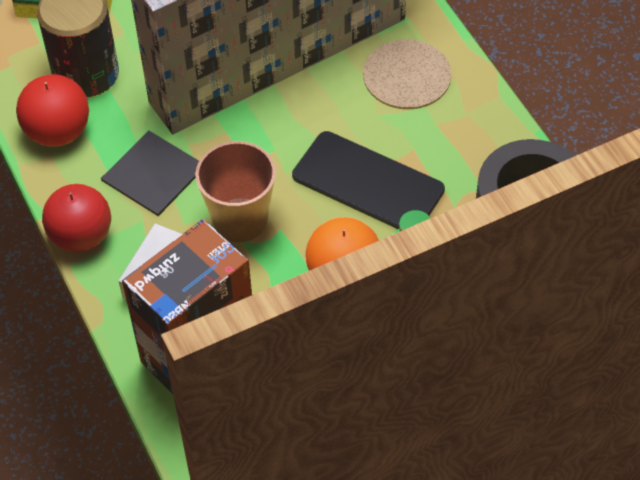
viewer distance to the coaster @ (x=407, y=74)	1.68 m
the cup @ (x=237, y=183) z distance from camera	1.57 m
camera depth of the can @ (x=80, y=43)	1.59 m
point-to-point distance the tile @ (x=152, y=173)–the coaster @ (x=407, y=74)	0.30 m
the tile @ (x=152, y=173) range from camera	1.61 m
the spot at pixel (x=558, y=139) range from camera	2.69 m
